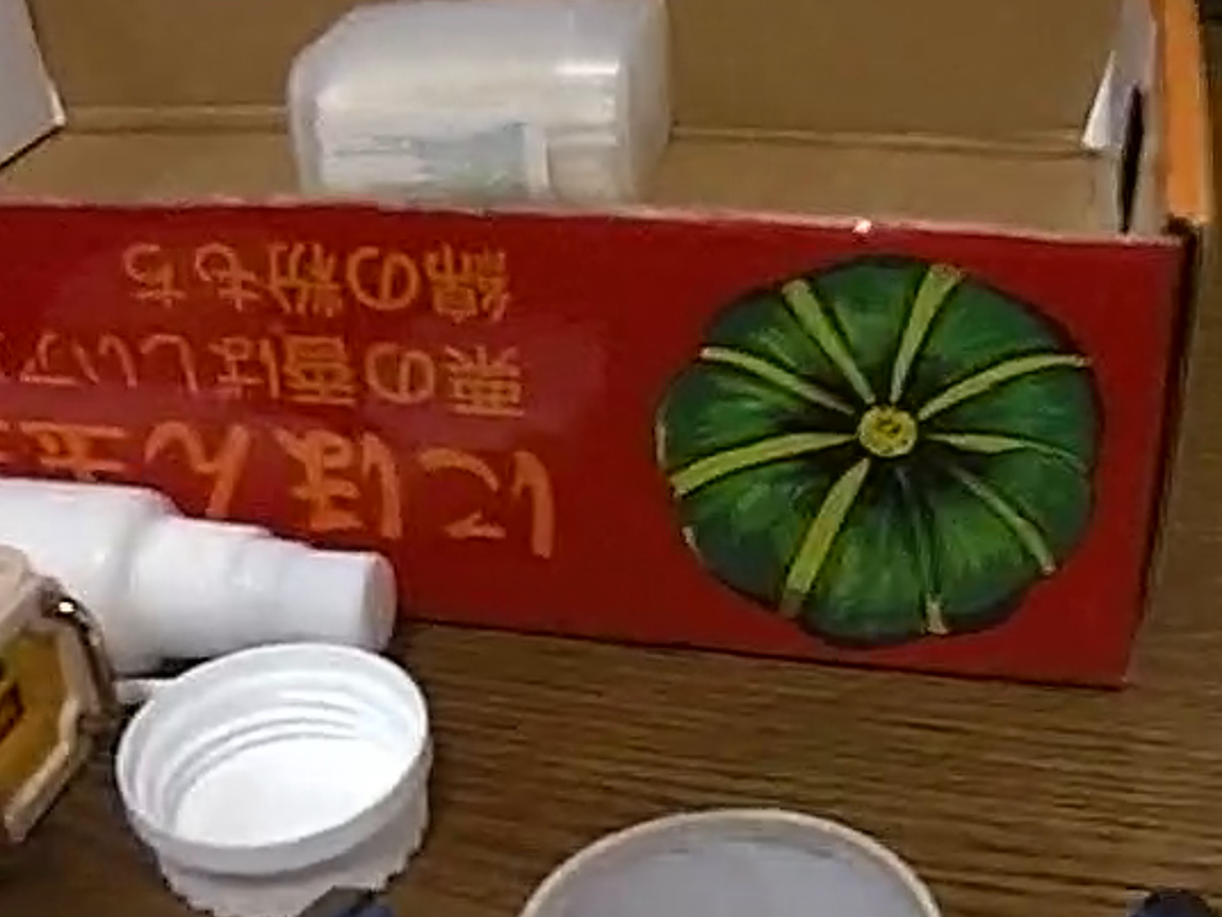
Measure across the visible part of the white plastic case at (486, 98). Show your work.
True span ≈ 9.1 cm
Opposite edges: (288, 103), (669, 94)
Apparent span = √((669 − 288)² + (103 − 94)²) = 381 px
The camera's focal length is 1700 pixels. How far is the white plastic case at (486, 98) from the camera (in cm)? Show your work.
Distance from the camera = focal length × true span ÷ apparent span = 1700 × 9.1 ÷ 381 = 40.6 cm
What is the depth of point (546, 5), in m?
0.406
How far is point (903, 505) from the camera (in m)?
0.228
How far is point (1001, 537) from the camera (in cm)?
22.8
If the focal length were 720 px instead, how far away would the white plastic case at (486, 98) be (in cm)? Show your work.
Distance from the camera = focal length × true span ÷ apparent span = 720 × 9.1 ÷ 381 = 17.2 cm
